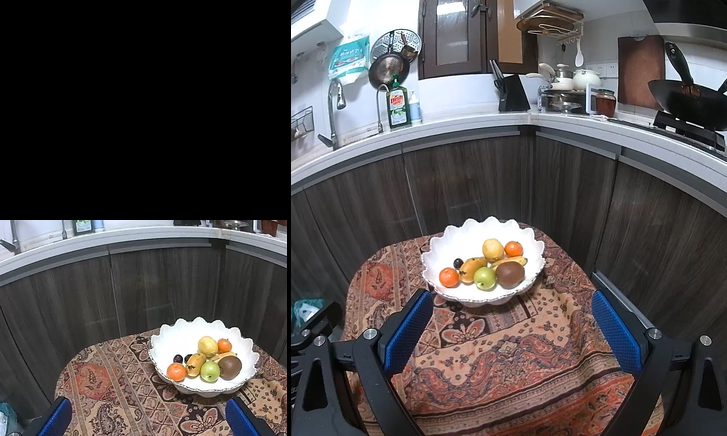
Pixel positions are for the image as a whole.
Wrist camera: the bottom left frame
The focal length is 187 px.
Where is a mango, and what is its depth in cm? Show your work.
Position in the image: (195, 364)
Endpoints: (189, 376), (199, 353)
Size in the image = √((199 - 189)² + (376 - 353)²) = 25 px
True size ≈ 6.2 cm
Depth = focal length · true size / size in the image = 187 · 6.2 / 25 = 46.4 cm
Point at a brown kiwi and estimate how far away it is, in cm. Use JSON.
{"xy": [230, 366], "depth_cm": 41.9}
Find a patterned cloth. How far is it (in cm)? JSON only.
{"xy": [120, 412], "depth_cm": 39.0}
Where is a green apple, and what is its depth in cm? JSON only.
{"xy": [209, 371], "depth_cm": 42.1}
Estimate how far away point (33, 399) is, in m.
0.718
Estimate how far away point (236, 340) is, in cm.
50.2
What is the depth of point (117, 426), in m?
0.361
